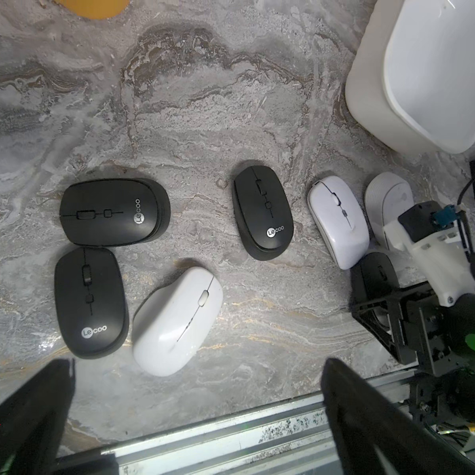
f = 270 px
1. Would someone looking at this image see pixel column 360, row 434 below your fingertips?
Yes.
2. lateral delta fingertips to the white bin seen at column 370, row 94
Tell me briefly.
Probably 0.187 meters to the right.
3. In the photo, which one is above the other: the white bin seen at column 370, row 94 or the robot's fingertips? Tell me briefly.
In the photo, the white bin seen at column 370, row 94 is above the robot's fingertips.
